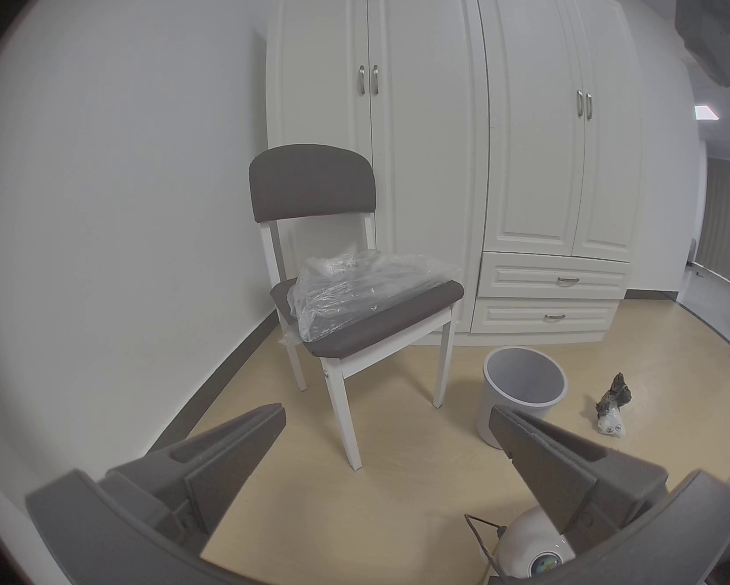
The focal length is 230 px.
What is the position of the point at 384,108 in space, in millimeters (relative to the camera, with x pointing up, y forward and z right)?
(616, 630, 53)

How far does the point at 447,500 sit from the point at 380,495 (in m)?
0.167

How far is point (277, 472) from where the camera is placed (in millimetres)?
508

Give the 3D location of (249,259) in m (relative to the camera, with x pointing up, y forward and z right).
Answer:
(0.159, 1.033, -0.558)

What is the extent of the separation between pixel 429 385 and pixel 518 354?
1.117ft

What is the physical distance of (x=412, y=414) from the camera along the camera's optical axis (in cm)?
66.7

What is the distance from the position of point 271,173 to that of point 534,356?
2.902ft

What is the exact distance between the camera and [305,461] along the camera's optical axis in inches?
21.40

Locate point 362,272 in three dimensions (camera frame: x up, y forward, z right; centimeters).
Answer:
(4.2, 47.1, -0.6)

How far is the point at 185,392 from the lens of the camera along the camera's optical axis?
626 mm

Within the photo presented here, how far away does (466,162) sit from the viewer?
0.655 m

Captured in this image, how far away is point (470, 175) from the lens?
669mm

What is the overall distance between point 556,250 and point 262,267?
1356 millimetres

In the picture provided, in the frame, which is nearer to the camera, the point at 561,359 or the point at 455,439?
the point at 455,439

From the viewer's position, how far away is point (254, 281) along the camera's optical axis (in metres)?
1.075

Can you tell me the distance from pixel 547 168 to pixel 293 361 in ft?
3.693

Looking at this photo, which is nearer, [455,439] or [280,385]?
[455,439]

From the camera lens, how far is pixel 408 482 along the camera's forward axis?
46.8 cm

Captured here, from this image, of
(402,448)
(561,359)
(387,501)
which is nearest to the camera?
(387,501)

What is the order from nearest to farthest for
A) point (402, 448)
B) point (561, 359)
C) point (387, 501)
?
point (387, 501)
point (402, 448)
point (561, 359)

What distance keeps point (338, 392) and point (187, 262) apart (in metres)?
0.700

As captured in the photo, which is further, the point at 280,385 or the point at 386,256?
the point at 280,385

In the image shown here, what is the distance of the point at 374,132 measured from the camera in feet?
2.204
